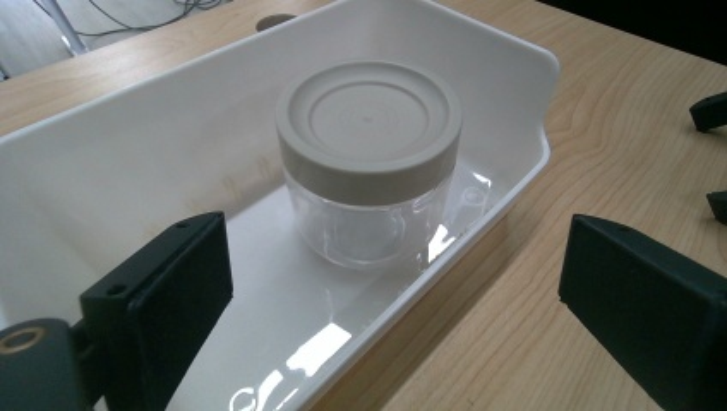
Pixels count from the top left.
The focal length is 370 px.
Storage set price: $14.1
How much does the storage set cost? It costs $14.1
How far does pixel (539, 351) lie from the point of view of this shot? Somewhere near 0.183 meters.
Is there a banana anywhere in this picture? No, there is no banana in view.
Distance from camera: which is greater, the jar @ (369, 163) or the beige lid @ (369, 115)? That's the beige lid.
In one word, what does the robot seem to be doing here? Grasping
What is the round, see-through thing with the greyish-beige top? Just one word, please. Jar
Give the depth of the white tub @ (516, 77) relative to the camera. Depth: 0.203 meters.
